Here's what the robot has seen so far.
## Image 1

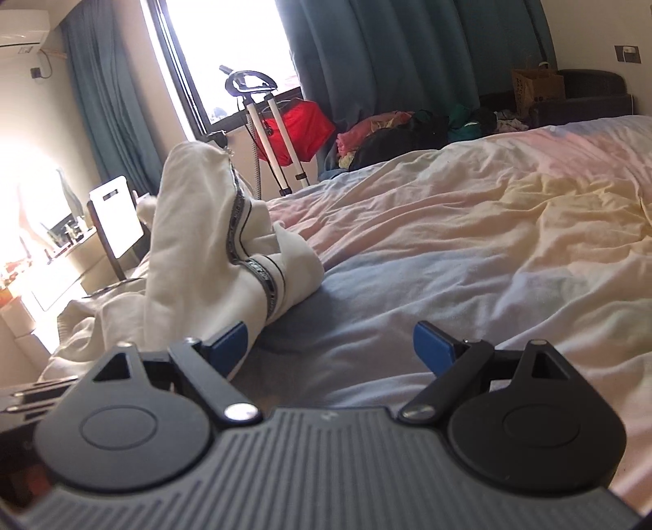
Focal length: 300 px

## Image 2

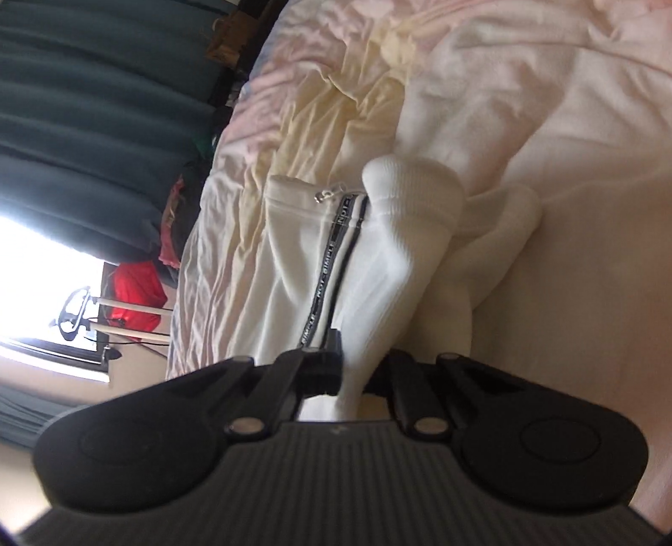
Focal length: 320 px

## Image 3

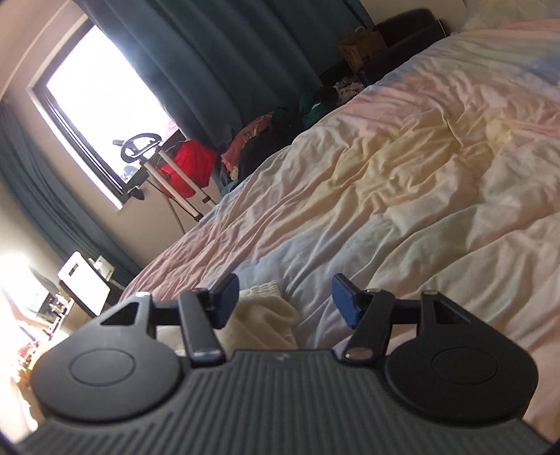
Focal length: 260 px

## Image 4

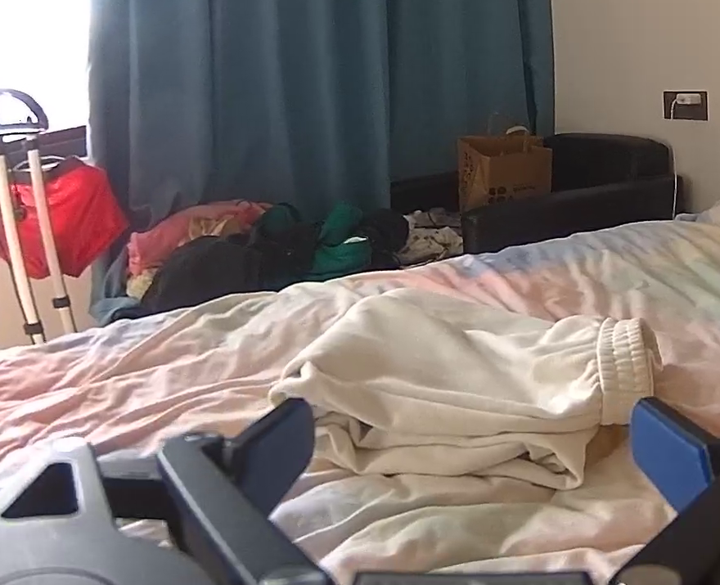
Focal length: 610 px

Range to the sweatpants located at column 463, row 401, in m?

From the viewpoint of this photo, the sweatpants located at column 463, row 401 are 0.5 meters away.

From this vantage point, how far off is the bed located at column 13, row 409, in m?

The distance from the camera to the bed located at column 13, row 409 comes out to 0.7 meters.

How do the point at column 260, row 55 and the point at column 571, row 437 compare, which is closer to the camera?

Between the point at column 260, row 55 and the point at column 571, row 437, the one closer to the camera is the point at column 571, row 437.

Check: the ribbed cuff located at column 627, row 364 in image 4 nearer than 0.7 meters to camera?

Yes.

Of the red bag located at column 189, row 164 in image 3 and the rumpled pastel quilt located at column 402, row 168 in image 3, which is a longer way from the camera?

Of the red bag located at column 189, row 164 in image 3 and the rumpled pastel quilt located at column 402, row 168 in image 3, the one sitting further away is the red bag.

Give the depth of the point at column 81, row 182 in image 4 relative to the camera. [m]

From the look of it, the point at column 81, row 182 in image 4 is 1.5 meters from the camera.

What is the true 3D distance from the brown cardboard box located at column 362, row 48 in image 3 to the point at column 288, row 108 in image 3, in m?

A straight line from the brown cardboard box located at column 362, row 48 in image 3 to the point at column 288, row 108 in image 3 would be 0.6 meters long.

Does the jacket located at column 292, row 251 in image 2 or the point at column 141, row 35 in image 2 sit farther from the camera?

Between the jacket located at column 292, row 251 in image 2 and the point at column 141, row 35 in image 2, the more distant from the lens is the point at column 141, row 35 in image 2.

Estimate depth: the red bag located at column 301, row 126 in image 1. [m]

The red bag located at column 301, row 126 in image 1 has a depth from the camera of 1.3 meters.

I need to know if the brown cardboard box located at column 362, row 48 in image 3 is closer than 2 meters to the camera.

Yes.

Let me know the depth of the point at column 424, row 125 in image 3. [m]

The camera sees the point at column 424, row 125 in image 3 at a depth of 0.4 meters.

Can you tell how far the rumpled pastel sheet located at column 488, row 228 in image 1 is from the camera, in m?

Relative to the camera, the rumpled pastel sheet located at column 488, row 228 in image 1 sits at a depth of 0.4 meters.

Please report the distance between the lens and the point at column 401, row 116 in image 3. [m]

The point at column 401, row 116 in image 3 is at a depth of 0.5 meters.

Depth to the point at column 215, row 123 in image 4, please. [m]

Looking through the camera, the point at column 215, row 123 in image 4 is about 1.8 meters away.

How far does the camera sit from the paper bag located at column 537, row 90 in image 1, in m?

The camera sees the paper bag located at column 537, row 90 in image 1 at a depth of 1.1 meters.

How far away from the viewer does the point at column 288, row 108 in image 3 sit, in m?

Along the camera's viewing axis, the point at column 288, row 108 in image 3 is 1.6 meters out.

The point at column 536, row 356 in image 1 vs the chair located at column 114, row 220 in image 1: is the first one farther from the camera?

No.

